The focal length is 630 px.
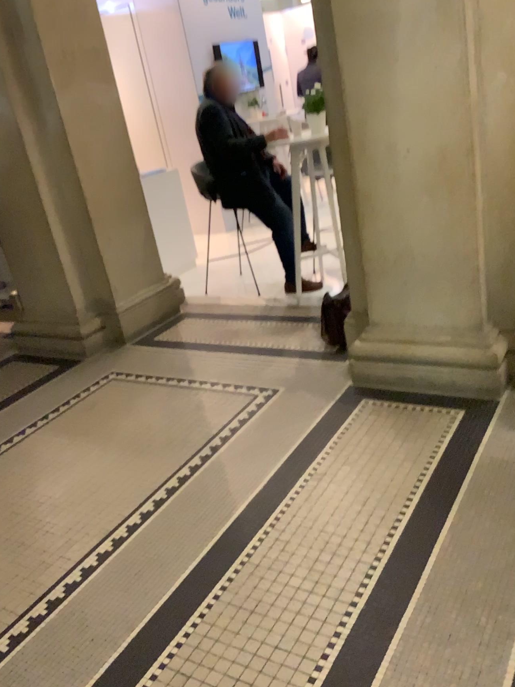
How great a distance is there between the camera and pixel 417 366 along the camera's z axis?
117 inches

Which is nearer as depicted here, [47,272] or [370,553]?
[370,553]

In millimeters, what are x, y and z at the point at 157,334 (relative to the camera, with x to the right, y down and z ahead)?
(-699, -64, 4430)

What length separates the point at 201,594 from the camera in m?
2.04

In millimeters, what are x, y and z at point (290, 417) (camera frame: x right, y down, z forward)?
(156, 350, 3001)

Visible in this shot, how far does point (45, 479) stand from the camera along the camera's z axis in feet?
9.47

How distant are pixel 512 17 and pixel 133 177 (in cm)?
264

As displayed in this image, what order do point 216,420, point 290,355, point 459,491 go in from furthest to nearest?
point 290,355, point 216,420, point 459,491

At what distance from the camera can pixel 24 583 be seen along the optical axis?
2.26 m

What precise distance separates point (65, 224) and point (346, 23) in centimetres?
226

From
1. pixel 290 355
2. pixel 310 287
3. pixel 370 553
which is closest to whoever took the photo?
pixel 370 553

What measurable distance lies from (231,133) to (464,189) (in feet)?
7.04

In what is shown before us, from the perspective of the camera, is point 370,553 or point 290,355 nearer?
point 370,553

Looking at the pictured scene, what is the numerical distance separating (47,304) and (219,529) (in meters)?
2.56

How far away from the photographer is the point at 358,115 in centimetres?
272

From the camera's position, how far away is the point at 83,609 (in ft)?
6.81

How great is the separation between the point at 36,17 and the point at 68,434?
2403 mm

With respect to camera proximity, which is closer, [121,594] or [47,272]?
[121,594]

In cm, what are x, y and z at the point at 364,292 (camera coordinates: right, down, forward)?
(52, -25, 306)

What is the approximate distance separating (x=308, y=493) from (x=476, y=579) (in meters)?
0.72

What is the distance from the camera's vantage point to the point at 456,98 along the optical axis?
2502 millimetres

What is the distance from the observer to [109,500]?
8.63 ft

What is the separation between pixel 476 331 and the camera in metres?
2.85
